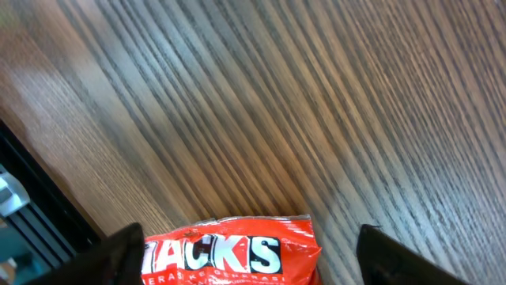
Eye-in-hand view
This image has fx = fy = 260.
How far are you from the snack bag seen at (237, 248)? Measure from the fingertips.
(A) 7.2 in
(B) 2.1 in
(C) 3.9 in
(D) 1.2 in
D
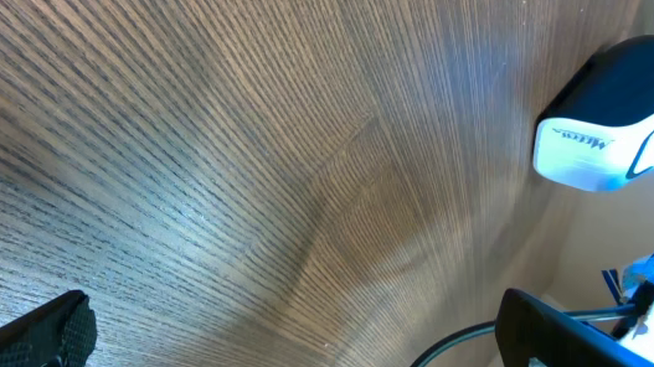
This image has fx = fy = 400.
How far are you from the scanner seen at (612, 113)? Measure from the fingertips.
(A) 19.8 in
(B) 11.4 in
B
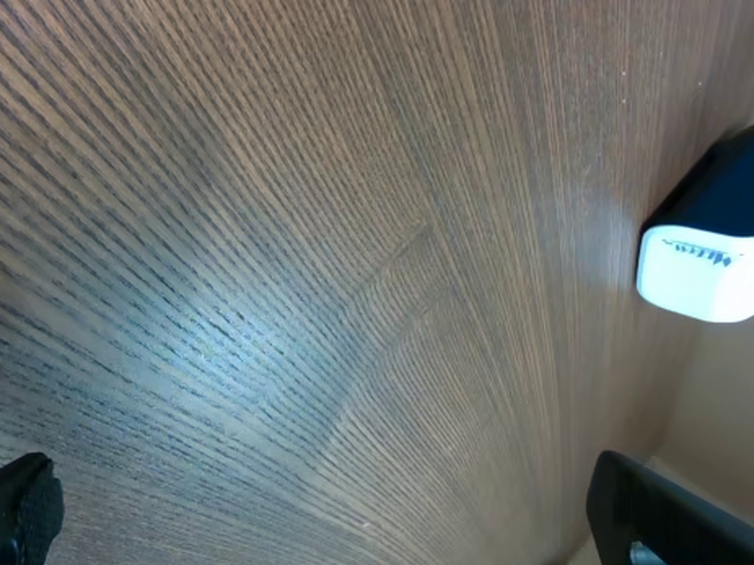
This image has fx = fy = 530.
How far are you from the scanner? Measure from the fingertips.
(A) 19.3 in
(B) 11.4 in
B
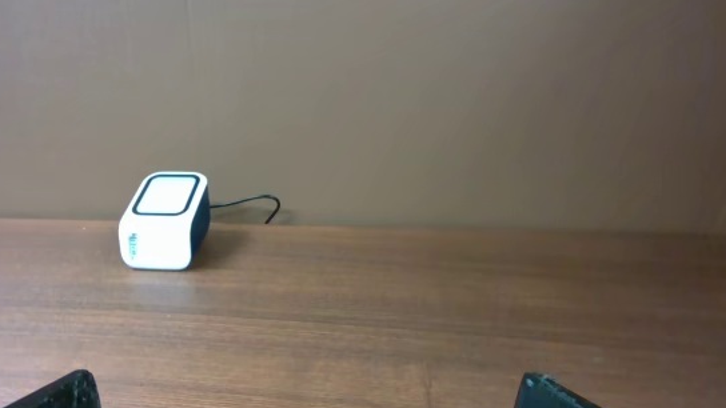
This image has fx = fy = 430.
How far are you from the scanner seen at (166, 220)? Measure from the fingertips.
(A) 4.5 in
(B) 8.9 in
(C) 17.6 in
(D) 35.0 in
C
